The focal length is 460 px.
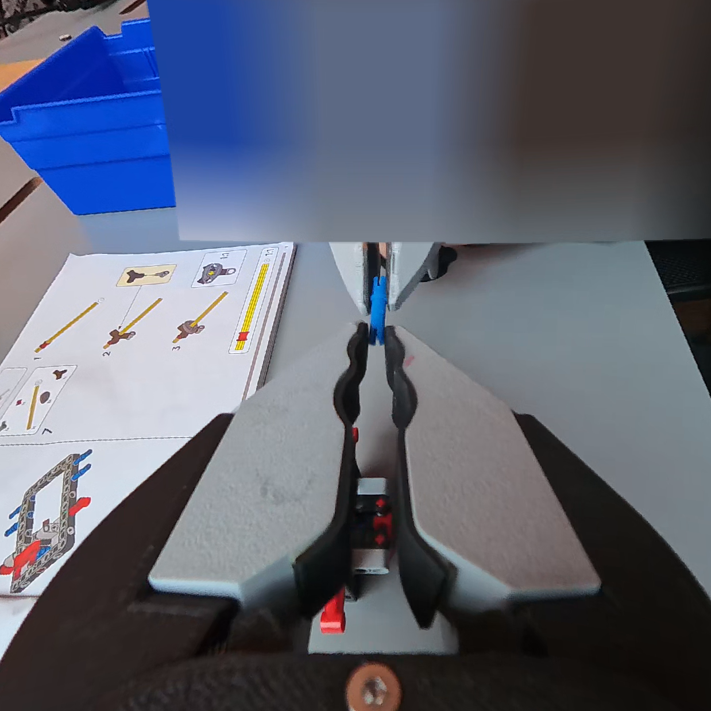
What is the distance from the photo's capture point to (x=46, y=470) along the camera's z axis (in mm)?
268

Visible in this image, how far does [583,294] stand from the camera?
29.1cm

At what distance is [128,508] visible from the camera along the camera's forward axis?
0.077 meters

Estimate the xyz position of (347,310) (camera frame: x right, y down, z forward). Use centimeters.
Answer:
(-0.4, -3.0, 31.9)

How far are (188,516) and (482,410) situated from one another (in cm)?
5.9

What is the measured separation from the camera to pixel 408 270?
0.497ft

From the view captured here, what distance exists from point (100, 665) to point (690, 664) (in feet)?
0.233

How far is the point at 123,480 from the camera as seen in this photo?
0.254m

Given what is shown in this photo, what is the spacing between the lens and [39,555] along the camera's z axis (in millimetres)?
235

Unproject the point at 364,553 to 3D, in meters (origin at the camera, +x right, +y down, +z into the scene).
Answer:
(0.004, 0.084, 0.193)

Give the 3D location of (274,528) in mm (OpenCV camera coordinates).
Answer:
(-12, 27, 72)

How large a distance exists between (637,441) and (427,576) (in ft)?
0.657

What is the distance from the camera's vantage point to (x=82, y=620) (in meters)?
0.061

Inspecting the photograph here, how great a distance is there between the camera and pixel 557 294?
29.5 centimetres

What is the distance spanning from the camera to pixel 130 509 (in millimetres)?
76
